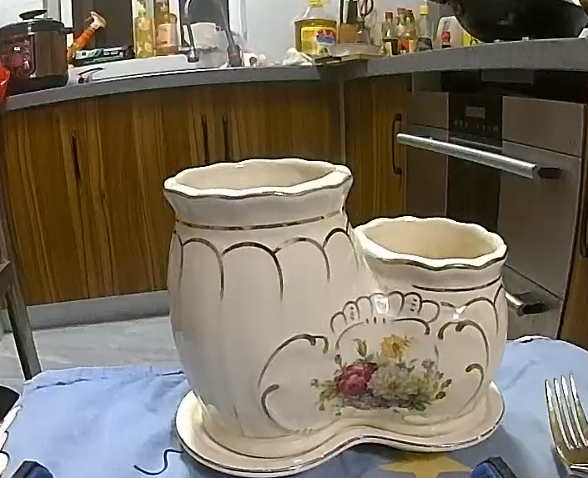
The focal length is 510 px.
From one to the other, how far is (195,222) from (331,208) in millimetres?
56

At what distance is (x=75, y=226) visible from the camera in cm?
152.0

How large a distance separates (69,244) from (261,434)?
1476 mm

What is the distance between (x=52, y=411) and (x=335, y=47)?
184.6 centimetres

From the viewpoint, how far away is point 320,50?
6.238ft

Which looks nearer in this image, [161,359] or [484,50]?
[484,50]

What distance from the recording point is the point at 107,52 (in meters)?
1.952

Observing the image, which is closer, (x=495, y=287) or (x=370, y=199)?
(x=495, y=287)

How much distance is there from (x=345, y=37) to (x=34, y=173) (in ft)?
4.098

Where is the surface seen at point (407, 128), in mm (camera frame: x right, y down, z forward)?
(266, -264, 1176)

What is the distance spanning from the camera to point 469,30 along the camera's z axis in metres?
1.157

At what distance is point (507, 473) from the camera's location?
0.319 feet

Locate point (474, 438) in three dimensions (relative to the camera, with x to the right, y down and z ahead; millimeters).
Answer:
(97, 101, 244)

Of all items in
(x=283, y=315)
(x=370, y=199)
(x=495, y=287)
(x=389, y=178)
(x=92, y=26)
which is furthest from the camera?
(x=92, y=26)

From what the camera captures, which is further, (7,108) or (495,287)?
(7,108)

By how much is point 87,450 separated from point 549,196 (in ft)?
2.285

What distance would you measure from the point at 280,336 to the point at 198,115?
141.0 cm

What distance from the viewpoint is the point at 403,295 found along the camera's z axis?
22.9 centimetres

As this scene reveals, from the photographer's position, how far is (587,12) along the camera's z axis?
0.787 metres

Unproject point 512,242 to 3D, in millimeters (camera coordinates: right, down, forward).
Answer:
(363, -5, 804)

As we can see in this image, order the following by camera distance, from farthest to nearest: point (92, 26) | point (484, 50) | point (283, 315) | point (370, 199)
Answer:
point (92, 26) → point (370, 199) → point (484, 50) → point (283, 315)

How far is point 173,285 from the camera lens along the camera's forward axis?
225 millimetres

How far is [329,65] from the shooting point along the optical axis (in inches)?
59.82
